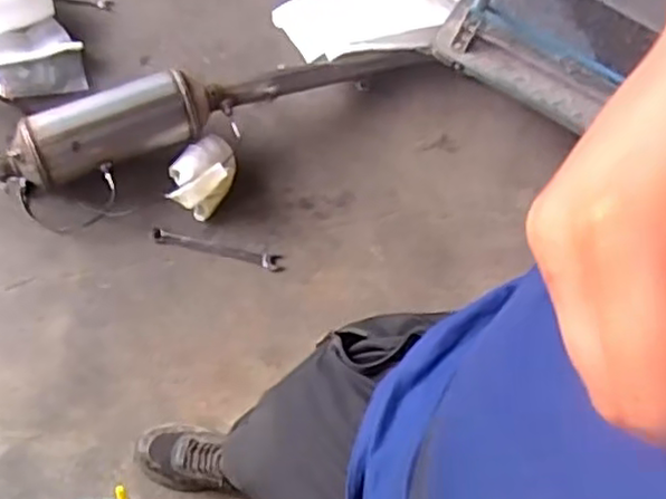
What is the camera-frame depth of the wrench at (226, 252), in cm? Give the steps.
Opposite edges: (151, 232), (284, 266)
Real size across the view ≈ 27.4 cm
Size in the image = √((284 - 151)² + (266 - 232)²) = 137 px
Focal length ≈ 750 px
Distance from the camera = focal length × real size / size in the image = 750 × 27.4 / 137 = 150.0 cm
